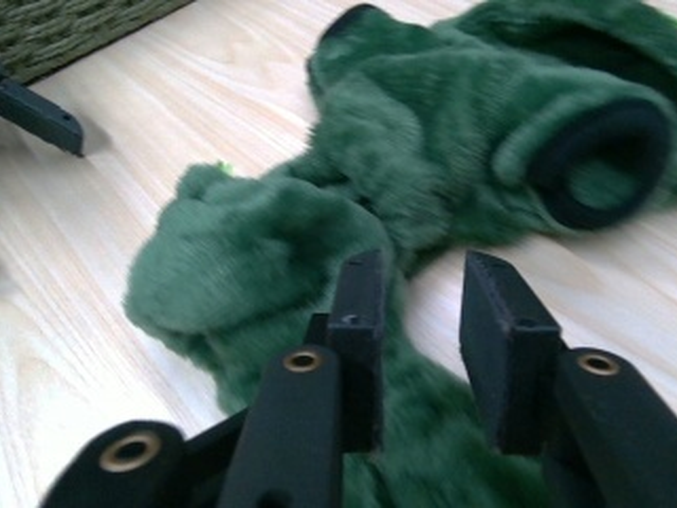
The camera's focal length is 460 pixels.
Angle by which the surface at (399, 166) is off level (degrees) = 10 degrees
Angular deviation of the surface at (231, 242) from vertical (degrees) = 46 degrees
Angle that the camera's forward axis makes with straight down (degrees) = 35 degrees
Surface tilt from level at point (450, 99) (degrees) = 33 degrees
